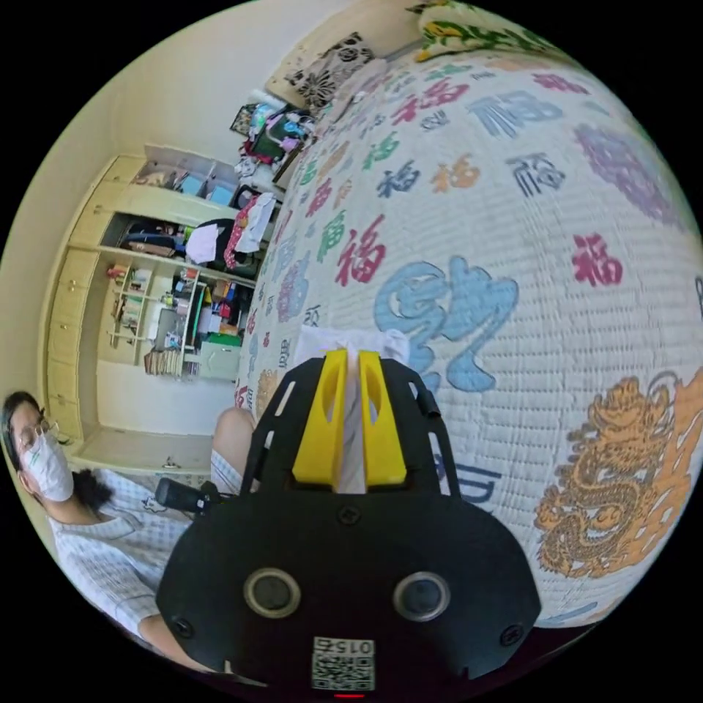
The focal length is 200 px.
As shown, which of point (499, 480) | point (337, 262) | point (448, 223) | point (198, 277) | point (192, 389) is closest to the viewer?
point (499, 480)

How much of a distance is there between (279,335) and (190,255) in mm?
1381

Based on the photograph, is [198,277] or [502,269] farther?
[198,277]

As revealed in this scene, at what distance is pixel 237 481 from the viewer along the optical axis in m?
0.413

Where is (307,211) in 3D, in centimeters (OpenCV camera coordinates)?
(-12.0, -38.0, 45.4)

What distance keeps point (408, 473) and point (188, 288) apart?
2336 millimetres

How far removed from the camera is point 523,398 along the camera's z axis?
0.331 feet

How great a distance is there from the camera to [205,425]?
6.585ft

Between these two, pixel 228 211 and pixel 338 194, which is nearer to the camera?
pixel 338 194

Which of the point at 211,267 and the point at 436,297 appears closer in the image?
the point at 436,297

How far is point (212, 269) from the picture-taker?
158.6 centimetres

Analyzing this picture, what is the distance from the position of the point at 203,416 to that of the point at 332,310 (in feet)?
8.379

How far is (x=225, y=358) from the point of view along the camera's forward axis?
1.795 m

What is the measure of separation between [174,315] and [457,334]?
2.391 m

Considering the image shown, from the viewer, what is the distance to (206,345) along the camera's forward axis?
1.670 metres

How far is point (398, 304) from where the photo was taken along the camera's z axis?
7.49 inches

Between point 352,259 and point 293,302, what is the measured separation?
0.183m

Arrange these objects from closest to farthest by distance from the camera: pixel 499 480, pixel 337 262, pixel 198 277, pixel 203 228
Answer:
pixel 499 480 < pixel 337 262 < pixel 203 228 < pixel 198 277

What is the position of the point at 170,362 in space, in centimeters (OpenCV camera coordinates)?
(-166.3, 5.5, 143.6)

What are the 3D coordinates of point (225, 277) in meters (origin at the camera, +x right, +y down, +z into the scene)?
(-1.219, -0.762, 1.672)

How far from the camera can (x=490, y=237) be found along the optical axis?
125 millimetres

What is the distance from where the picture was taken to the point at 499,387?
11.4cm

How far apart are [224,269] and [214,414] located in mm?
1637
